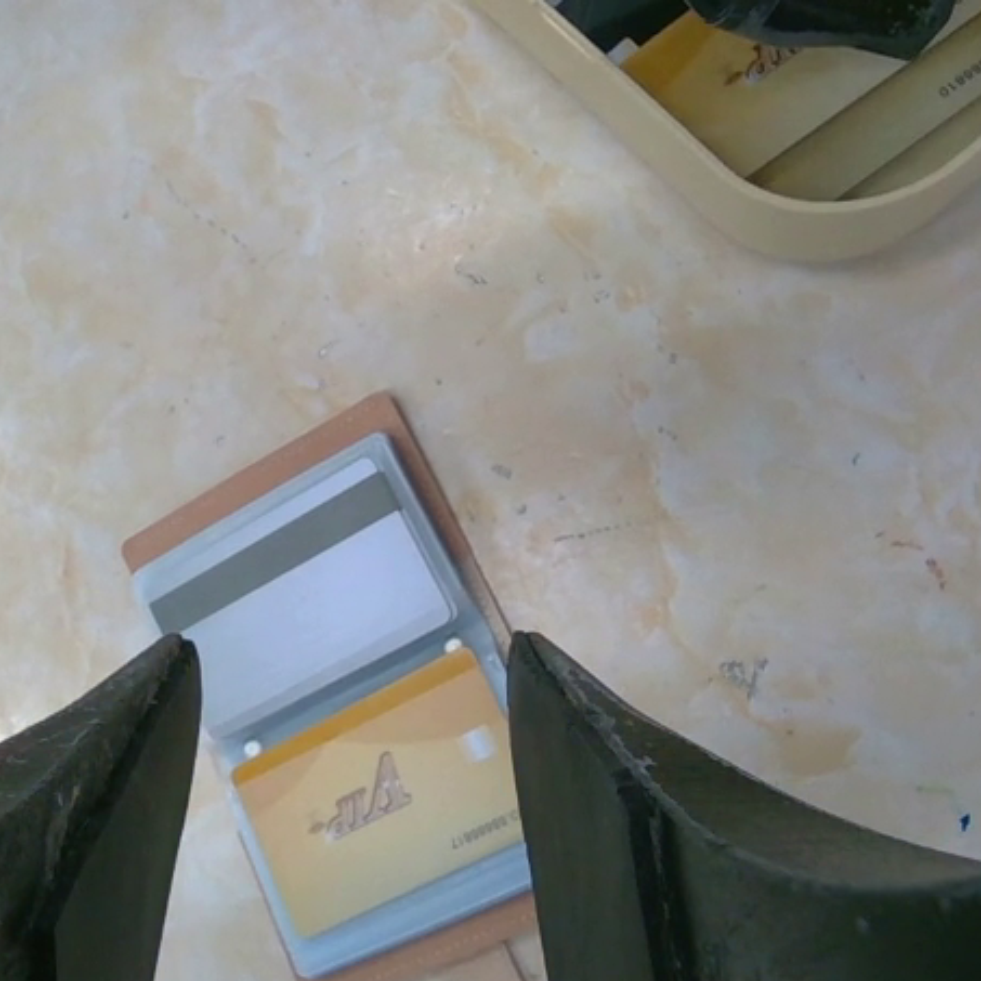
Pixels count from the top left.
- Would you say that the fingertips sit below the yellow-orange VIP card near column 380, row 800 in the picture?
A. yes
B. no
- B
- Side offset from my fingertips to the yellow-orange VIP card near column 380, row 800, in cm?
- Right: 0.5 cm
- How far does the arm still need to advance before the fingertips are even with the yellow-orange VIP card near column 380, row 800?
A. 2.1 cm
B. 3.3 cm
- B
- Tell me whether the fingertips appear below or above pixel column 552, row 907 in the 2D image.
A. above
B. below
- A
